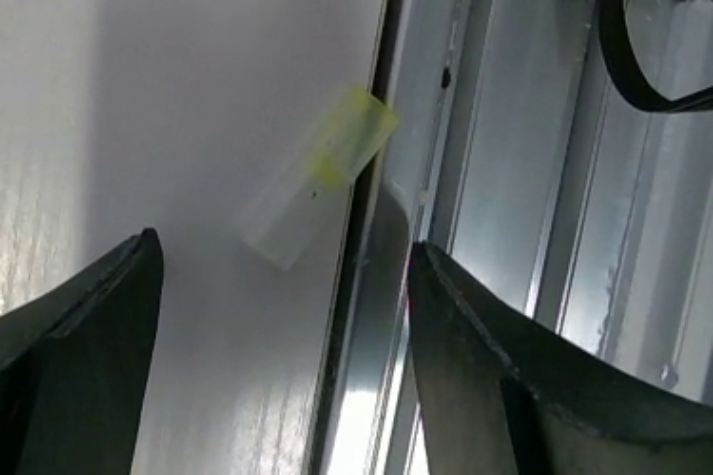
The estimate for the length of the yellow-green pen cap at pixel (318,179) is 4cm.
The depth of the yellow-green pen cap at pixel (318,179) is 16cm.
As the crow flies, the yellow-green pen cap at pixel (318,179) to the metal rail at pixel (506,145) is 4cm.
